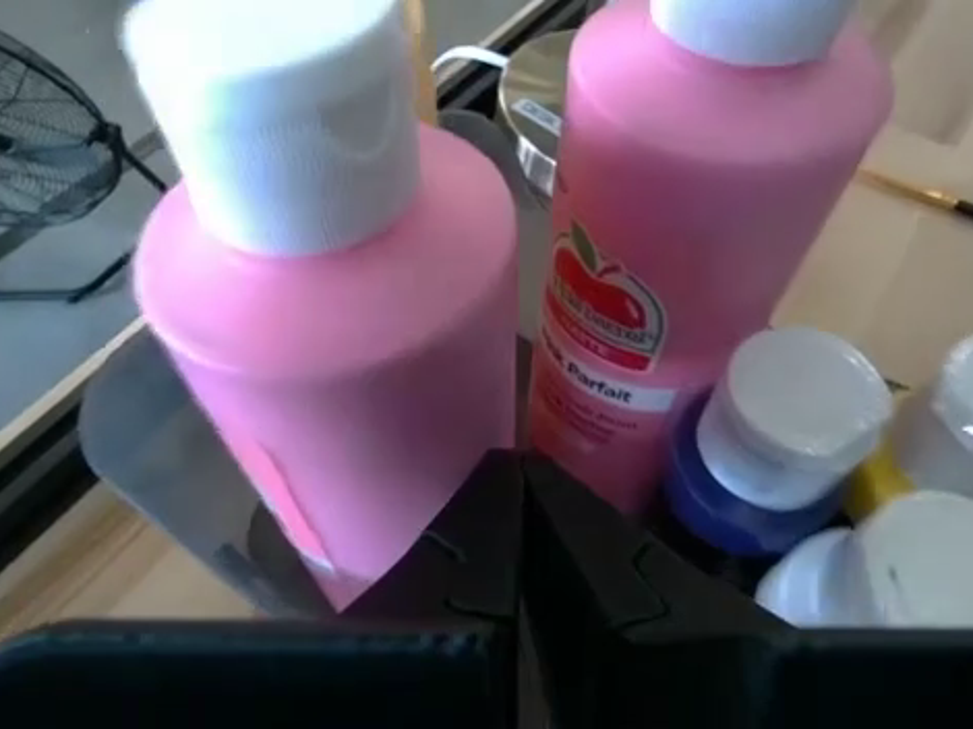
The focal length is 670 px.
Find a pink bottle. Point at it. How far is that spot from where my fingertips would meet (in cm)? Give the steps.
Where the fingertips would meet: at (520, 495), depth ≈ 11.0 cm
Pink bottle: at (727, 106), depth ≈ 9.4 cm
Ahead = object depth − fingertip depth = 9.4 − 11.0 = -1.6 cm
Right of the fingertips ≈ 2.8 cm
Down from the fingertips ≈ -5.7 cm
Total distance = √(ahead² + right² + down²) = √((-1.6)² + 2.8² + (-5.7)²) = 6.5 cm
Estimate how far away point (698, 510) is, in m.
0.129
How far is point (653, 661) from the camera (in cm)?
5.1
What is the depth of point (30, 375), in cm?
129.7
